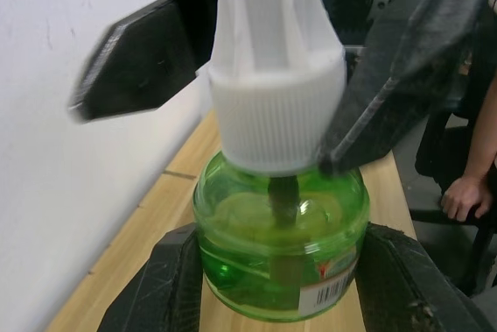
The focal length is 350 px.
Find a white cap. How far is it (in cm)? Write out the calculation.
Position in the image: (276, 106)
Edges: (210, 84), (345, 84)
Span in pixels = 345 - 210 = 135 px
Physical span ≈ 2.4 cm
Depth = focal length · physical span / span in pixels = 350 · 2.4 / 135 = 6.2 cm
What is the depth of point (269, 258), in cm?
7.5
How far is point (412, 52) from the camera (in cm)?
6.0
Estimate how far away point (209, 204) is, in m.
0.080
